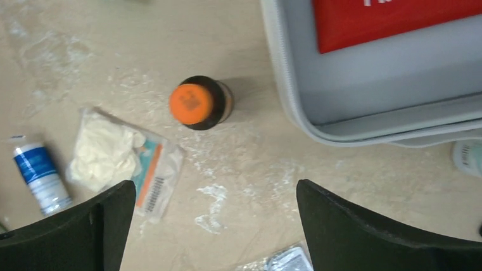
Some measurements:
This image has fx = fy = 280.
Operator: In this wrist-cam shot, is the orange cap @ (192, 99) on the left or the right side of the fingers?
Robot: left
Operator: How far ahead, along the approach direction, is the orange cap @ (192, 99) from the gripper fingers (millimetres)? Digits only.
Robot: 68
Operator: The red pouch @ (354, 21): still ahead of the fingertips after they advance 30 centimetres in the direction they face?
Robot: No.
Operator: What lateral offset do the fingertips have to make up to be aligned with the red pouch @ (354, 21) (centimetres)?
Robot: right: 11.8
